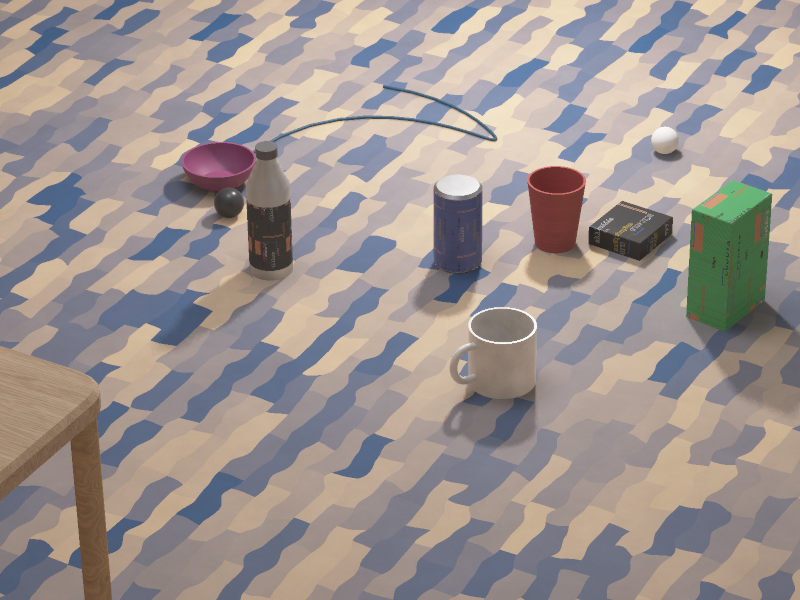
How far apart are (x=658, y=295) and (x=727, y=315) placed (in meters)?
0.124

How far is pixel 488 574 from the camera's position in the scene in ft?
10.243

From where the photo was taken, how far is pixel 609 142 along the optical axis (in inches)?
157.61

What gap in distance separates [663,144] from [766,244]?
1.369 ft

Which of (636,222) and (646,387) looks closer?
(646,387)

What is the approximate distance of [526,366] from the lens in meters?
3.417

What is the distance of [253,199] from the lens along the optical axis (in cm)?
362.1

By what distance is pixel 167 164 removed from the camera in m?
3.960

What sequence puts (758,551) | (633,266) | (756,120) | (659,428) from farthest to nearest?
1. (756,120)
2. (633,266)
3. (659,428)
4. (758,551)

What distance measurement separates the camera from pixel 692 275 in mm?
3551

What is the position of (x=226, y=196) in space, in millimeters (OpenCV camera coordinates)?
(-243, -145, 3799)

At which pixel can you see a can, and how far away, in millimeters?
(458, 223), 3644 millimeters

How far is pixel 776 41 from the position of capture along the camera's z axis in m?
4.281

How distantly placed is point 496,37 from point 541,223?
671mm

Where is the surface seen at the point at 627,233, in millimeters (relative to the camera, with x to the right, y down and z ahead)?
(312, -91, 3722)

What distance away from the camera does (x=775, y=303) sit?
3617 mm

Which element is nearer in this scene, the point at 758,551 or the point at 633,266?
the point at 758,551

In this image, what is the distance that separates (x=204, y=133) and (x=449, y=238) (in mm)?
549

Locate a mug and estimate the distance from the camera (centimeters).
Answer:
[499,353], 339.3 centimeters
